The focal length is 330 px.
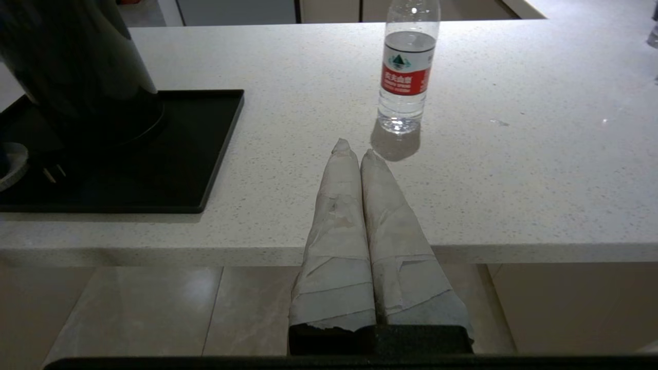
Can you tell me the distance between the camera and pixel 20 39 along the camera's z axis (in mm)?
326

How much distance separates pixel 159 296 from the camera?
1.162 metres

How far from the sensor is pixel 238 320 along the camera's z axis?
1105 mm

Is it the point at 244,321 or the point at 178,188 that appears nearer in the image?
the point at 178,188

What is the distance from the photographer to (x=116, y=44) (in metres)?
0.380

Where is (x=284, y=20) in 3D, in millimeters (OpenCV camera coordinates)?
(-264, -904, 1798)

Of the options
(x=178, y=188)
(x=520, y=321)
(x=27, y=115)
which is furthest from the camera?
(x=520, y=321)

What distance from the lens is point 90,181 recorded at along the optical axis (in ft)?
1.299

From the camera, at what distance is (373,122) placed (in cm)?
47.9

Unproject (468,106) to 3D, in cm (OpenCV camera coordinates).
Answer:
(20.6, -12.2, 50.4)

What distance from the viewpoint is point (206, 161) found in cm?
41.8

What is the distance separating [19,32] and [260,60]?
35.5 centimetres

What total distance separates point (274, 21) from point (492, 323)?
5.716 ft

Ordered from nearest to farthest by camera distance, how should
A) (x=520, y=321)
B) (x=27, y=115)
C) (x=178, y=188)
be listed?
1. (x=178, y=188)
2. (x=27, y=115)
3. (x=520, y=321)

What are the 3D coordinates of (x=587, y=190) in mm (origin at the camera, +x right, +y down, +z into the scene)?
(298, 5, 385)

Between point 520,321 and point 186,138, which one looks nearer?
point 186,138

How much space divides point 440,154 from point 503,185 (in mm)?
82

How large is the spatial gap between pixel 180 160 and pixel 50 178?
146 mm

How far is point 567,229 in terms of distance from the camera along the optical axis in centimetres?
34.8

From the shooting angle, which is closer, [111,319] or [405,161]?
[405,161]

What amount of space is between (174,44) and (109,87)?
339 millimetres

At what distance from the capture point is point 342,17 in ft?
5.870
